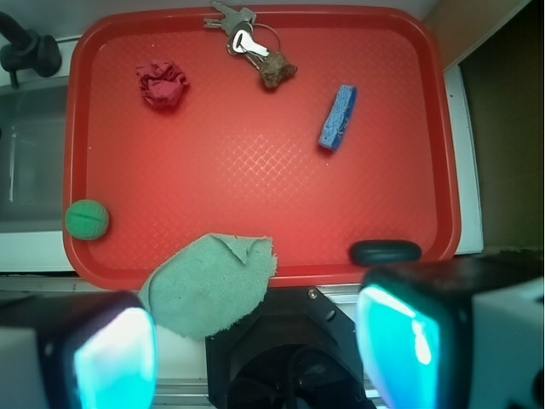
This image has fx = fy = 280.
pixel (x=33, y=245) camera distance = 31.1 centimeters.
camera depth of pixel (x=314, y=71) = 32.7 centimeters.
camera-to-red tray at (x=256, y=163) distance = 31.9 centimeters.
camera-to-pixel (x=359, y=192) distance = 31.5 centimeters.
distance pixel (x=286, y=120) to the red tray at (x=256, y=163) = 6.1 centimeters.
